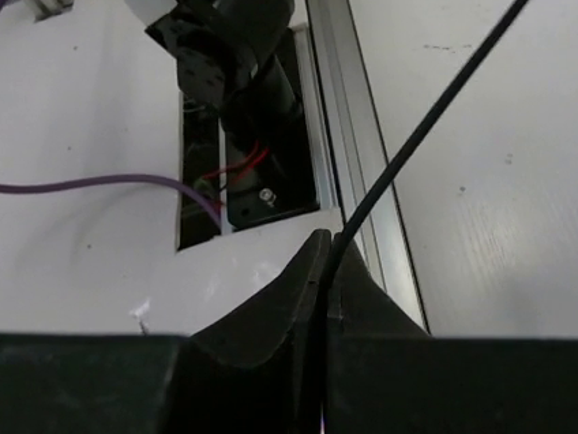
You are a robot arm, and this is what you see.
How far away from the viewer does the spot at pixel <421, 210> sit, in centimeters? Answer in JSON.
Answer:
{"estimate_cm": 36.6}
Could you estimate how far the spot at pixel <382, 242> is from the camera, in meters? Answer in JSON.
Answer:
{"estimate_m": 0.366}
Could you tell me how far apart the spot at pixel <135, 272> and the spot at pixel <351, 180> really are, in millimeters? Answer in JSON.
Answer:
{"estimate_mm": 176}
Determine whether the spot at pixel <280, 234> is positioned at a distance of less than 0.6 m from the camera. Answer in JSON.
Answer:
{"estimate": true}
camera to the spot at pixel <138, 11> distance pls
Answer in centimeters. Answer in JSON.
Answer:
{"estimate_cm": 32.9}
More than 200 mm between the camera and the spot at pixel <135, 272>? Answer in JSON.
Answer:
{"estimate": true}
